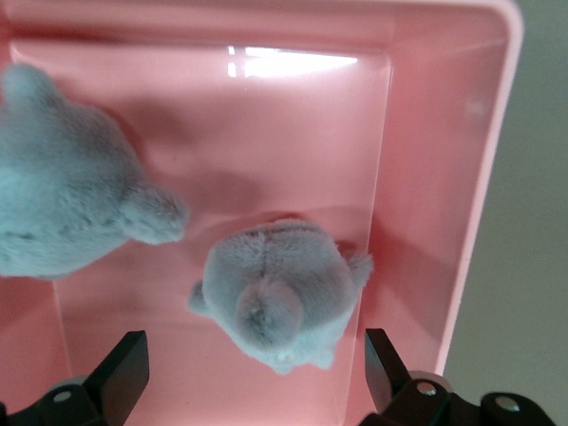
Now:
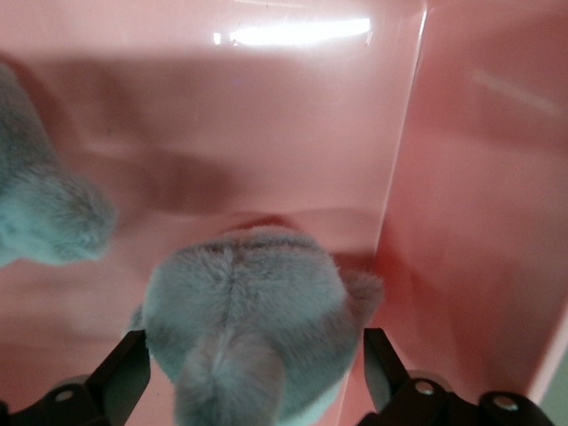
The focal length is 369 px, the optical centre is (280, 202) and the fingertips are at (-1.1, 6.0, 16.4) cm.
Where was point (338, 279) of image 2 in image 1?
[337, 252]
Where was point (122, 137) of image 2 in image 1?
[183, 160]
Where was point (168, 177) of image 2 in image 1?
[215, 188]
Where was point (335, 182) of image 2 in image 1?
[334, 187]
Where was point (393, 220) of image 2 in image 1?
[380, 214]
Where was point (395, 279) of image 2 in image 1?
[382, 255]
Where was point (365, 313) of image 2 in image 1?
[358, 277]
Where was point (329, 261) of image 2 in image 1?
[330, 239]
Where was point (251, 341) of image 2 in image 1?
[280, 284]
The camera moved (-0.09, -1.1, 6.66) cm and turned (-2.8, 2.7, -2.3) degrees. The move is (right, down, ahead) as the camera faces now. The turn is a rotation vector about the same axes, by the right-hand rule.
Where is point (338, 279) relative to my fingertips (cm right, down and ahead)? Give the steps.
In image 1: (337, 252)
Lens distortion: small
Without the rotation = (337, 252) rotated by (2.8, -2.7, 2.3) degrees = (317, 235)
Shift in y = 235 - 279 = -44 px
Pixels from centre = 235 - 202 = 33 px
Depth = (focal length * move down - pixels from centre * move ahead) / shift = (369 * (-1.1) - 33 * 6.66) / (-44) = (-405.9 - 219.78) / (-44) = -625.68 / (-44) = 14.2 cm
Right of the camera = (x - centre x) * depth / focal length = (338 - 280) * 14.2 / 369 = 2.2 cm
Down from the camera = (y - centre y) * depth / focal length = (279 - 202) * 14.2 / 369 = 3.0 cm
Offset = (right, down, depth) - fingertips = (2.2, 3.0, 14.2) - (-1.1, 6.0, 16.4) = (3.3, -3.0, -2.2) cm
Would the fingertips close on that exact spot? no
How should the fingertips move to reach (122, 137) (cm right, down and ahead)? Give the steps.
In image 1: (183, 160)
Lens distortion: small
Without the rotation = (183, 160) rotated by (2.8, -2.7, 2.3) degrees = (166, 137)
Shift in x = 166 - 122 = 44 px
Pixels from centre = 166 - 280 = -114 px
Depth = (focal length * move right - pixels from centre * move ahead) / shift = (369 * (-0.09) - (-114) * 6.66) / 44 = (-33.21 - (-759.24)) / 44 = 726.03 / 44 = 16.5 cm
Right of the camera = (x - centre x) * depth / focal length = (122 - 280) * 16.5 / 369 = -7.1 cm
Down from the camera = (y - centre y) * depth / focal length = (137 - 202) * 16.5 / 369 = -2.9 cm
Offset = (right, down, depth) - fingertips = (-7.1, -2.9, 16.5) - (-1.1, 6.0, 16.4) = (-6.0, -8.9, 0.1) cm
Would the fingertips close on that exact spot? no
